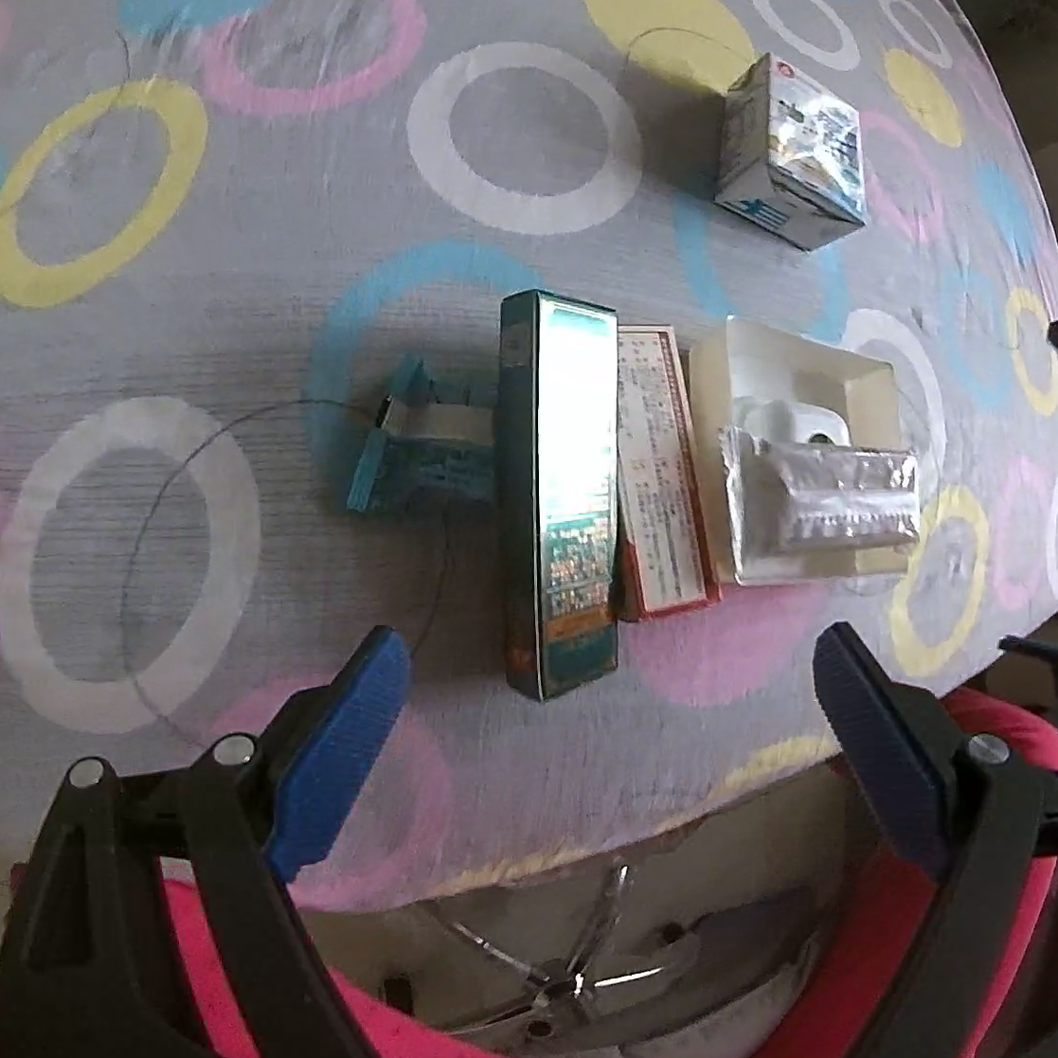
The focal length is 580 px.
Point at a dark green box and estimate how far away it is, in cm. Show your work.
Pixel: (556, 403)
Endpoints: (556, 295), (556, 695)
Apparent size = 695 − 295 = 400 px
Actual size ≈ 11.7 cm
Depth = focal length × actual size ÷ apparent size = 580 × 11.7 ÷ 400 = 17.0 cm
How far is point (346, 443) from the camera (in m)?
0.17
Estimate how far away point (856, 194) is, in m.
0.24
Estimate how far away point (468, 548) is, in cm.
18.5
